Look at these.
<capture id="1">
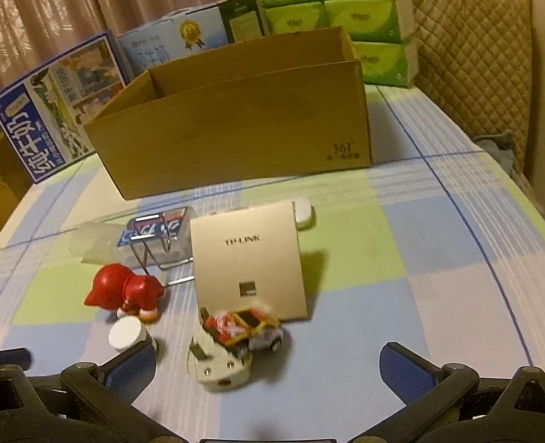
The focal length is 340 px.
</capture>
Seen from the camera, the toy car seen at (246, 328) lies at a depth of 205 mm.
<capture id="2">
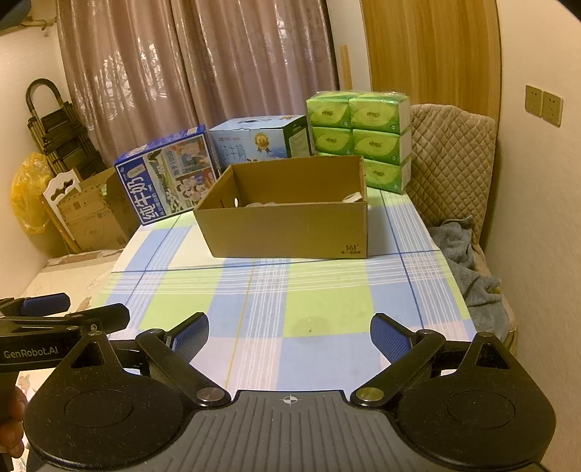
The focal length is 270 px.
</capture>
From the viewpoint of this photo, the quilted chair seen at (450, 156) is 731 mm away.
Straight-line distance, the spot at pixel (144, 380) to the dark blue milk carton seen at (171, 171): 731 mm.
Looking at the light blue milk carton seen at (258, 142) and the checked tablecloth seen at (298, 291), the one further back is the light blue milk carton.
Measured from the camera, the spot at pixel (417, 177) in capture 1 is 355 mm away.
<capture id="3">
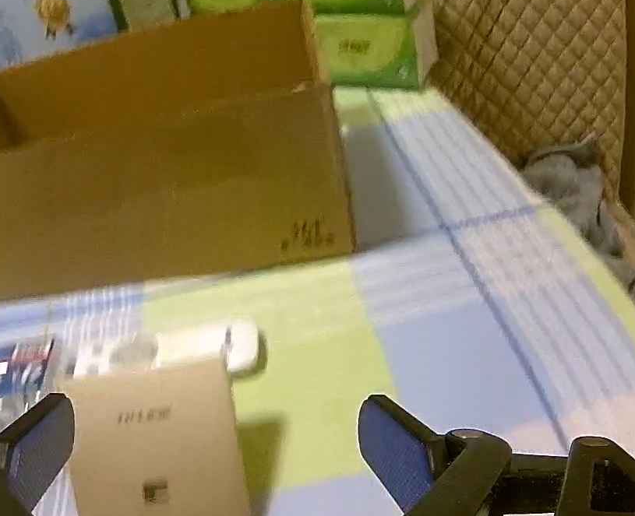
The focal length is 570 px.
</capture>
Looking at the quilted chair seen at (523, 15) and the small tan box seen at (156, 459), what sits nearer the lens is the small tan box.
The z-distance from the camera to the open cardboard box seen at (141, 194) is 355 mm.
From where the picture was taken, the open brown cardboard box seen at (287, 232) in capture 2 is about 500 mm away.
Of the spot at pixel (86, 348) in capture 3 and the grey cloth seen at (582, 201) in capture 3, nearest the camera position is the spot at pixel (86, 348) in capture 3.
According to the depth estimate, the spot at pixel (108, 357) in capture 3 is 336 mm from the camera.
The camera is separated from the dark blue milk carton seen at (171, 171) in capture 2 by 677 mm.
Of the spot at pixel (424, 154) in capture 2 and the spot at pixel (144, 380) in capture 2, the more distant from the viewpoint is the spot at pixel (424, 154) in capture 2.
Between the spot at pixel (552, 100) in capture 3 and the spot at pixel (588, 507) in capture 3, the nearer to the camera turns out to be the spot at pixel (588, 507) in capture 3.
